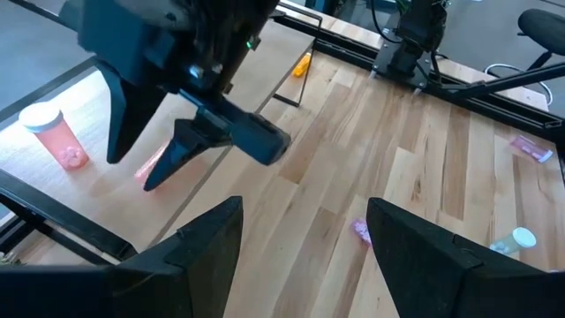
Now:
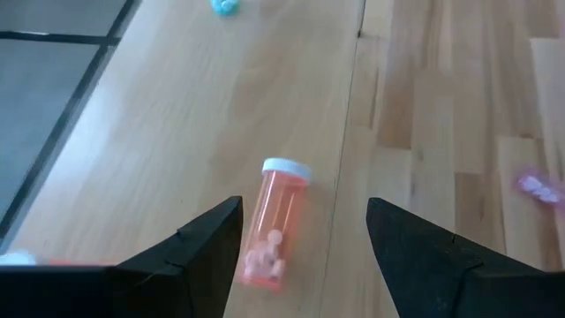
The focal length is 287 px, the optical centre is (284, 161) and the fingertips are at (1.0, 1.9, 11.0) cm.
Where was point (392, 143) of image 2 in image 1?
[288, 177]
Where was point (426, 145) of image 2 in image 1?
[310, 185]
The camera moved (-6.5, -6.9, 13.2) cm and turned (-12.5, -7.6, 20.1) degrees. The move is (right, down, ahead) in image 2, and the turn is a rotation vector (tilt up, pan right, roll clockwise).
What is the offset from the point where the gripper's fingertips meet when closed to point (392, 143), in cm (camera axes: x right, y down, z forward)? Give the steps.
In image 1: (288, 177)
Lens distortion: small
Corrected for the turn = (288, 177) rotated by (12.5, 7.6, -20.1) degrees = (320, 106)
Parallax in x = 320 - 392 = -72 px
Pixels from centre = 320 - 284 = 36 px
Depth = (focal length × move right - pixels from centre × move ahead) / parallax = (287 × (-6.5) - 36 × 13.2) / (-72) = (-1865.5 - 475.2) / (-72) = -2340.7 / (-72) = 32.5 cm
Right of the camera = (x - centre x) × depth / focal length = (392 - 284) × 32.5 / 287 = 12.2 cm
Down from the camera = (y - centre y) × depth / focal length = (143 - 161) × 32.5 / 287 = -2.0 cm
Offset = (right, down, depth) - fingertips = (12.2, -2.0, 32.5) - (1.0, 1.9, 11.0) = (11.2, -3.9, 21.5) cm
Between the fingers? no
